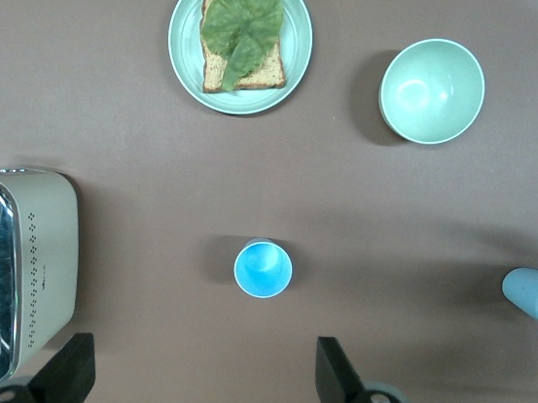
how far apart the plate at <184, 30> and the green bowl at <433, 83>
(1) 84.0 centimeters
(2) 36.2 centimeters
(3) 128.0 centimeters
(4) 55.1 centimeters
(2)
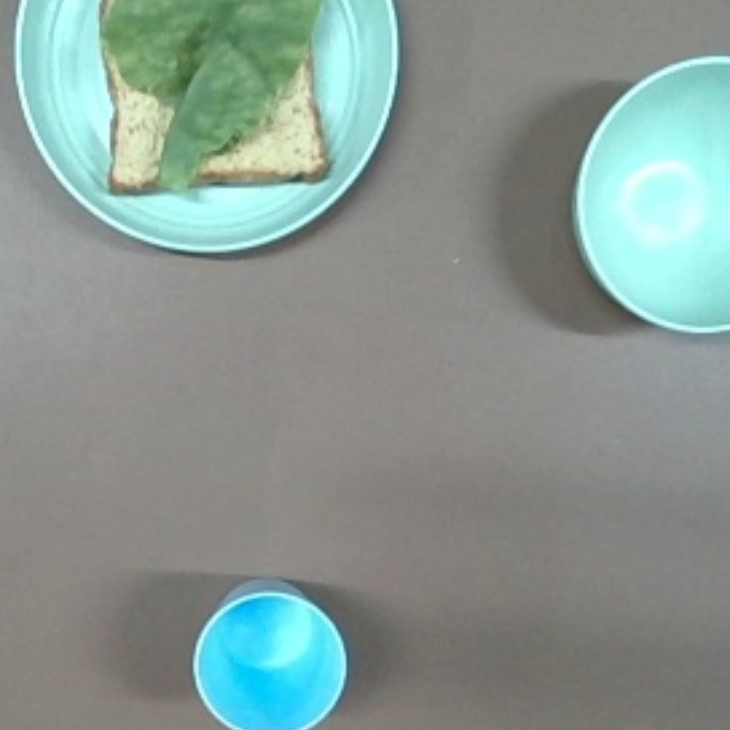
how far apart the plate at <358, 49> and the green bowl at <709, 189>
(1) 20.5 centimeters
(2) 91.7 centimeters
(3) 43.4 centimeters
(1)
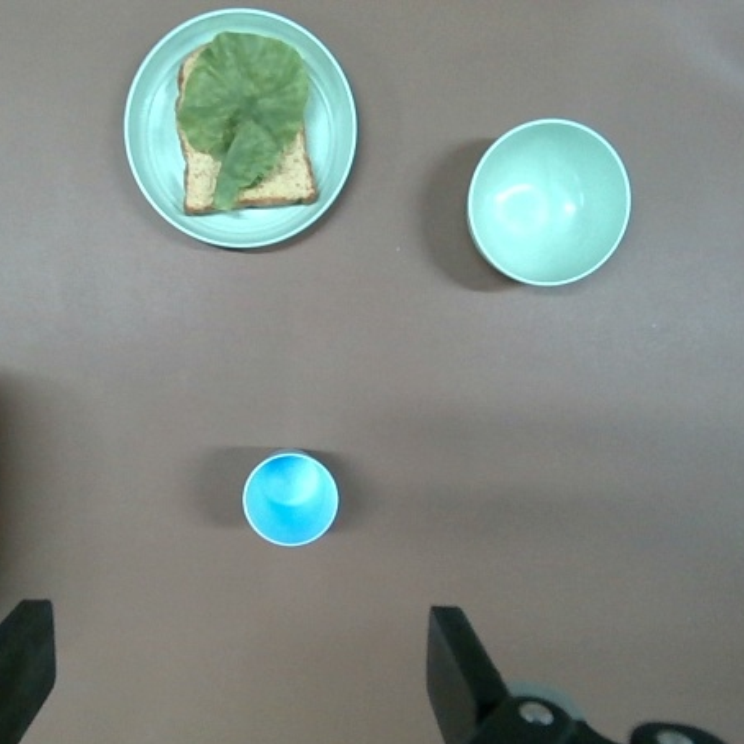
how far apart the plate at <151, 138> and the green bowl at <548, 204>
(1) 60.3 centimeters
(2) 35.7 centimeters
(2)
